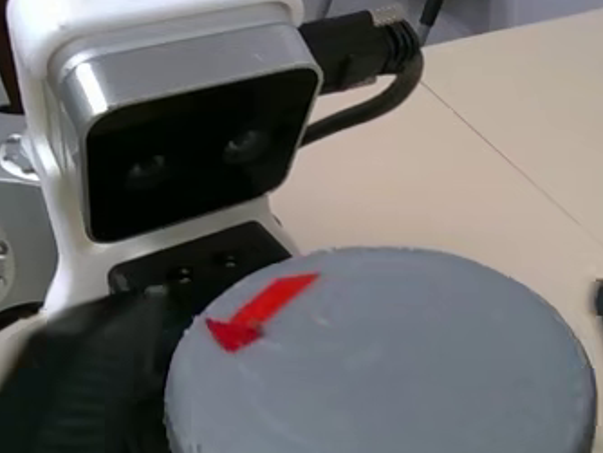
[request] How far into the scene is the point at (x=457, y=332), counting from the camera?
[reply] The depth is 7.9 centimeters.
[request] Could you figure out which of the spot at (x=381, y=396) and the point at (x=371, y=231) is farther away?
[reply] Looks like the point at (x=371, y=231).
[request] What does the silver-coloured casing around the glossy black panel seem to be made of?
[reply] It seems to be made of metal.
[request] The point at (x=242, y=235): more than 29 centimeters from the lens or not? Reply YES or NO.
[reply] NO.
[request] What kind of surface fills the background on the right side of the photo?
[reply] A pale beige, flat surface
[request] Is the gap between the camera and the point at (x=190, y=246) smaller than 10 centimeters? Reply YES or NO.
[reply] NO.
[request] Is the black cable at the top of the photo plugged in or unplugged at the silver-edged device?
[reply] Plugged in
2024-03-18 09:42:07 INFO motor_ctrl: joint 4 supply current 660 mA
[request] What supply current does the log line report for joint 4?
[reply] The log line reports a supply current of 660 mA for joint 4.
